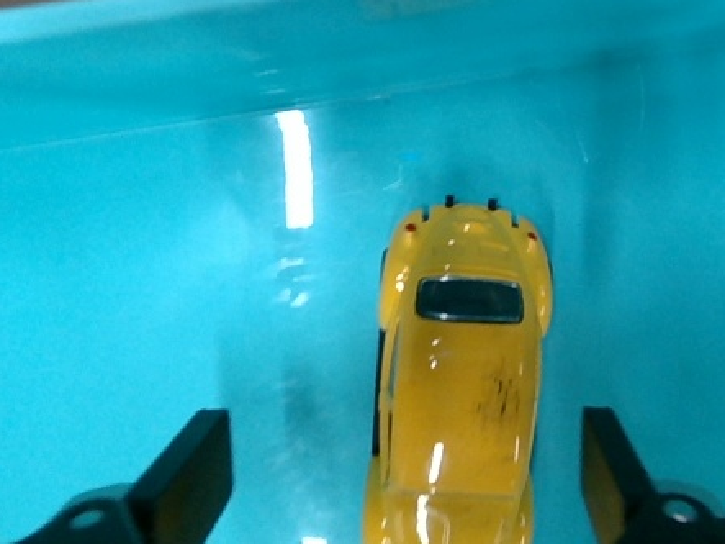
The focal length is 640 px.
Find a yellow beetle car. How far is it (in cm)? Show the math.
Pixel: (459, 382)
Endpoints: (378, 380), (538, 391)
Apparent span = sqrt((538 - 378)**2 + (391 - 380)**2) = 160 px
Physical span ~ 3.5 cm
Depth = focal length * physical span / apparent span = 640 * 3.5 / 160 = 14.0 cm
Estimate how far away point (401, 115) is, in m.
0.173
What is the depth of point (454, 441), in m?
0.134
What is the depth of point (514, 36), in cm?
14.4
